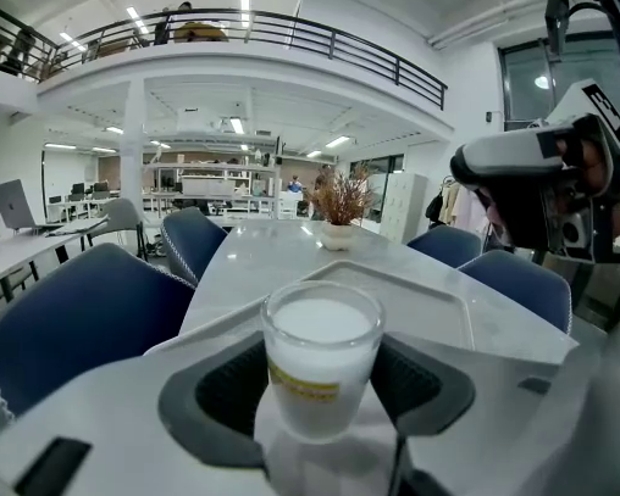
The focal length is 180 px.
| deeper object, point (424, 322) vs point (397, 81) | Point (397, 81). |
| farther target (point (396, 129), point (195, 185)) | Point (396, 129). |
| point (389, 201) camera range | 4.19 m. |
